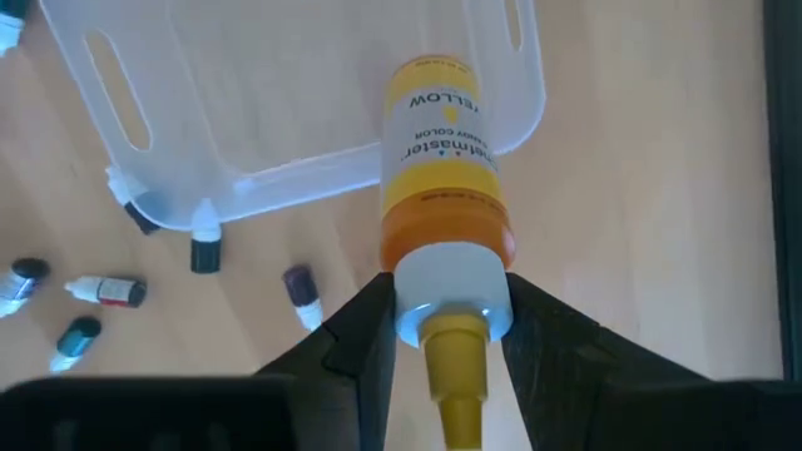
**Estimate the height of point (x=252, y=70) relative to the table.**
0 in

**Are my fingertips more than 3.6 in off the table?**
yes

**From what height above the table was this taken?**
10 in

